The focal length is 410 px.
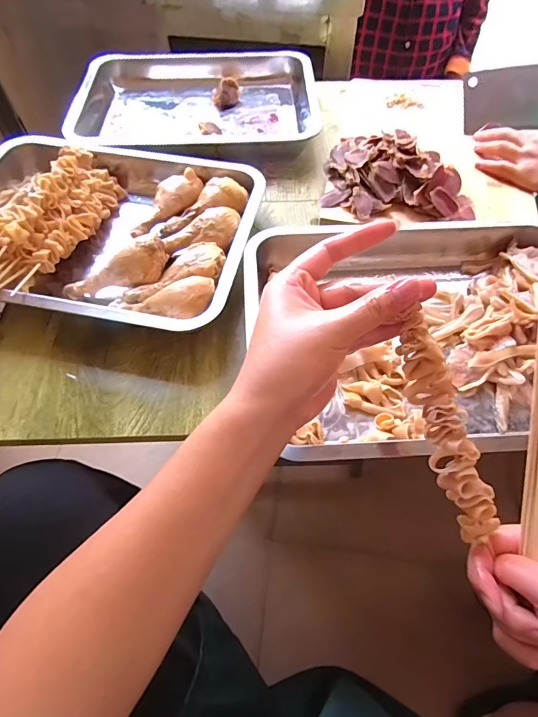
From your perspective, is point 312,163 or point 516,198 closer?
point 516,198

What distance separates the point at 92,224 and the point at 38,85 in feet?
2.52

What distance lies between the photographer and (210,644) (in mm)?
351

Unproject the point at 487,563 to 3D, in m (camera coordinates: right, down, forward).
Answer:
(0.147, 0.138, 0.276)

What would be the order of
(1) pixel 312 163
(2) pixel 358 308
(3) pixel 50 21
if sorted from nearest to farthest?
(2) pixel 358 308 → (1) pixel 312 163 → (3) pixel 50 21

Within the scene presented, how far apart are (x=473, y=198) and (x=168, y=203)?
39.0cm

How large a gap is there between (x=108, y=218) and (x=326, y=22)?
0.56 m

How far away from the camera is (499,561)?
27.7 centimetres

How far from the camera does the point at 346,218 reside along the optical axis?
0.50 metres

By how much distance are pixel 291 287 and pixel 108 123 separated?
1.781ft

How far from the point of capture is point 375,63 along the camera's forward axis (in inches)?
48.76

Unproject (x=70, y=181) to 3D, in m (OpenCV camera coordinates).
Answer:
(-0.236, -0.211, 0.489)

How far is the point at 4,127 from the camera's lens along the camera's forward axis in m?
1.03

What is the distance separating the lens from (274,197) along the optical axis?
54.6cm

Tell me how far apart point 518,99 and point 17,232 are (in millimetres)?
680

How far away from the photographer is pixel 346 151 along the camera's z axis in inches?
21.26

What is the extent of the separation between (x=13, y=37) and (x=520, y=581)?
1265mm

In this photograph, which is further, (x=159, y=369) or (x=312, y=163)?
(x=312, y=163)

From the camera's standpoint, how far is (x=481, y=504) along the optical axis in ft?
0.89

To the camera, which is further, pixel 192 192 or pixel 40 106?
pixel 40 106

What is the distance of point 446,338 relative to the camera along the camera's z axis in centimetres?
42.7

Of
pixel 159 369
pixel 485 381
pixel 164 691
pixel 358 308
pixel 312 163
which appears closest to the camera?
pixel 358 308

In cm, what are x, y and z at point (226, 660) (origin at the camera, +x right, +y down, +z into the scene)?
(-3.7, 26.2, 35.5)
